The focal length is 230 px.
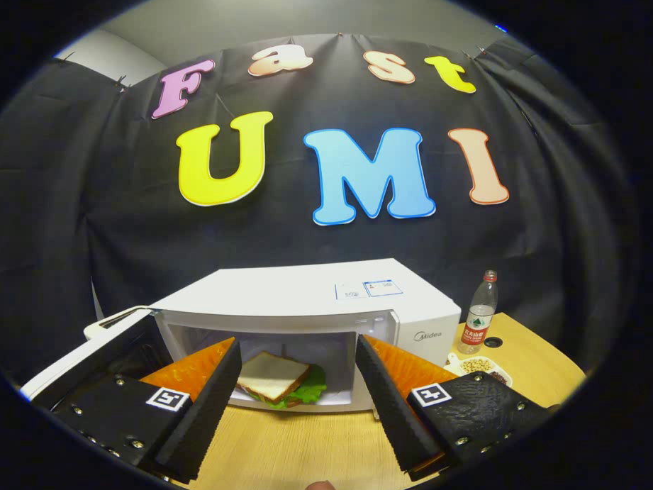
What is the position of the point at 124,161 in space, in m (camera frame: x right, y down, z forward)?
(-0.730, -0.363, 0.533)

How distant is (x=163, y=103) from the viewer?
53.7cm

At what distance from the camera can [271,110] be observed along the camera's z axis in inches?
21.94

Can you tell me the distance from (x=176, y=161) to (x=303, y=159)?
40.5 cm

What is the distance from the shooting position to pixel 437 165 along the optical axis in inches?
22.46

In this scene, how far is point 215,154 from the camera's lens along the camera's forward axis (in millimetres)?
557

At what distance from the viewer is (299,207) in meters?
0.57

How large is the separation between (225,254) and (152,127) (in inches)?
24.62

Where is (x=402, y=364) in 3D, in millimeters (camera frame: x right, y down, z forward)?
(45, 74, 106)

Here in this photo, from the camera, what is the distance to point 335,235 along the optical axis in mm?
579

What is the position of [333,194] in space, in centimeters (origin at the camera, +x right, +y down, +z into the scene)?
(2.0, -14.7, 57.3)

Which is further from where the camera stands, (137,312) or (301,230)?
(301,230)

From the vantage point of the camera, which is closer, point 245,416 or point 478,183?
point 245,416

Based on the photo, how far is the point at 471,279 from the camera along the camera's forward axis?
0.58 metres

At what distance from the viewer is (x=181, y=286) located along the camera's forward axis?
570 mm

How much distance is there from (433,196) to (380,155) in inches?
7.65

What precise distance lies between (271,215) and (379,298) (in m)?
0.40

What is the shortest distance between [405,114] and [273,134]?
409 mm

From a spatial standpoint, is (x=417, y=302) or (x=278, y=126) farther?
(x=278, y=126)

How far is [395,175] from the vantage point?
57.2 centimetres

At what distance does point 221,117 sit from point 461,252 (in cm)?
85.7
